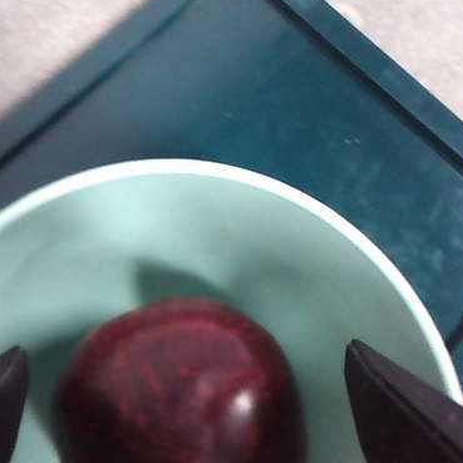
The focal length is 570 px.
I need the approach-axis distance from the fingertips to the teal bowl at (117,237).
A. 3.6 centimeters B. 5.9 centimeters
A.
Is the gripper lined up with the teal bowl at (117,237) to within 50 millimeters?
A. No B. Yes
B.
